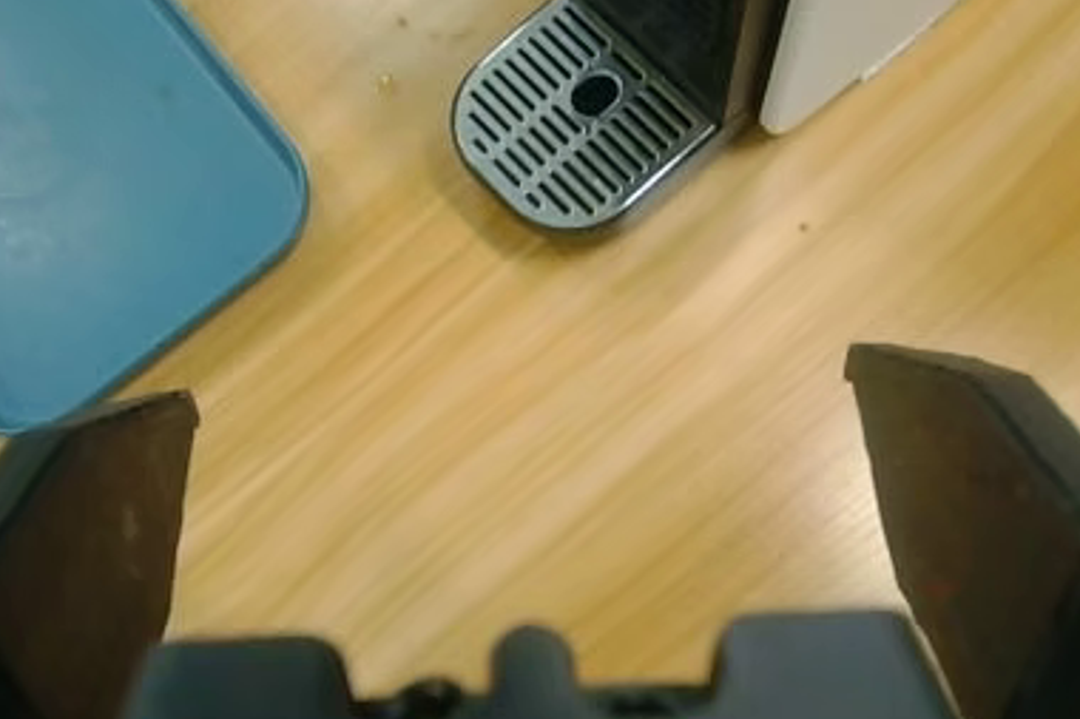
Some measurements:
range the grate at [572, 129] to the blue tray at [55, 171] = 22.3cm
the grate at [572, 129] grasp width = 8.0cm
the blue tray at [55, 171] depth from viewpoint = 36.0cm
